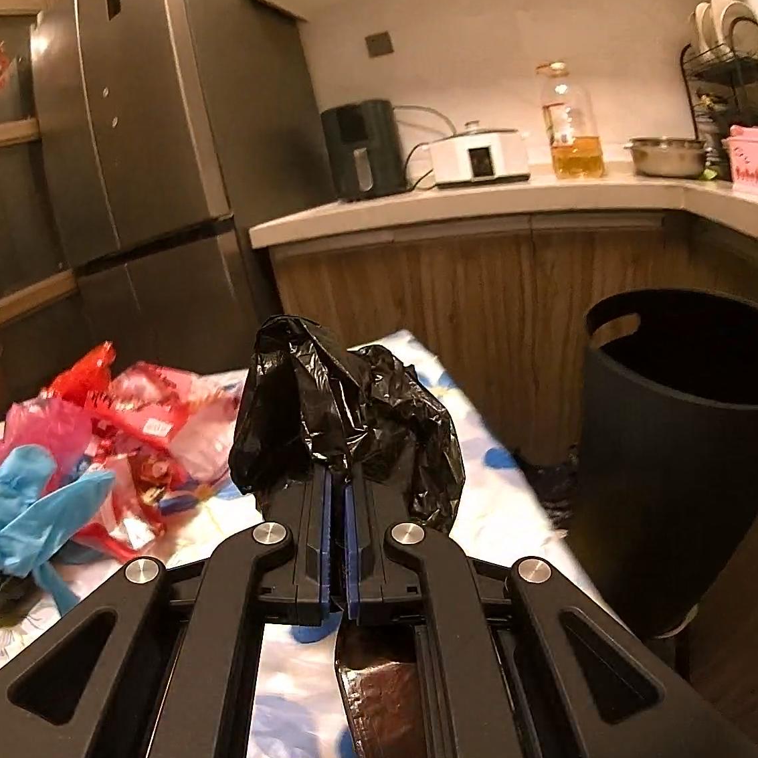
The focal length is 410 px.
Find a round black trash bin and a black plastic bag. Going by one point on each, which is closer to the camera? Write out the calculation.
Round black trash bin: pixel (655, 528), depth ~ 20.6 cm
Black plastic bag: pixel (316, 401), depth ~ 11.5 cm
Compare the depths: 11.5 < 20.6
Answer: black plastic bag
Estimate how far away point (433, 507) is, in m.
0.118
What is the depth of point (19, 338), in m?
1.047
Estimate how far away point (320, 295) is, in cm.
97.7
